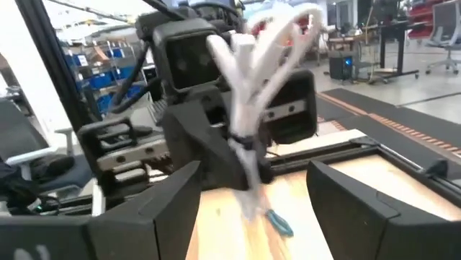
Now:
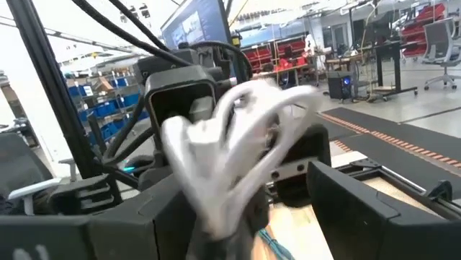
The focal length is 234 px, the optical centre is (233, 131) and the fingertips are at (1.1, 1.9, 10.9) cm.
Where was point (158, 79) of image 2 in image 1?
[167, 28]
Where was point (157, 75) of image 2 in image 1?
[165, 25]
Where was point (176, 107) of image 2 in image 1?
[186, 56]
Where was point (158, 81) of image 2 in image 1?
[169, 30]
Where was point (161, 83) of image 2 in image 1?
[172, 31]
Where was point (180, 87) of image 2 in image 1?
[190, 35]
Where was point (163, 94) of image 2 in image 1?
[173, 43]
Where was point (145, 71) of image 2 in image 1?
[145, 27]
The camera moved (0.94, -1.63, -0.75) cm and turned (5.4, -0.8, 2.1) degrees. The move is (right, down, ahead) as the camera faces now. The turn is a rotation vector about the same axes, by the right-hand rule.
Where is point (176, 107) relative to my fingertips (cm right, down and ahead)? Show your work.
In image 1: (186, 56)
Lens distortion: small
Without the rotation = (186, 56) rotated by (-5.4, 0.8, -2.1) degrees = (188, 81)
Parallax in y = 81 − 107 = -26 px
Pixels from centre = 81 − 131 = -50 px
Depth = (focal length × move down − pixels from centre × move ahead) / parallax = (234 × (-1.63) − (-50) × (-0.75)) / (-26) = (-381.42 − 37.5) / (-26) = -418.92 / (-26) = 16.1 cm
Right of the camera = (x − centre x) × depth / focal length = (176 − 233) × 16.1 / 234 = -3.9 cm
Down from the camera = (y − centre y) × depth / focal length = (107 − 131) × 16.1 / 234 = -1.7 cm
Offset = (right, down, depth) − fingertips = (-3.9, -1.7, 16.1) − (1.1, 1.9, 10.9) = (-5.0, -3.6, 5.2) cm
Between the fingers? no
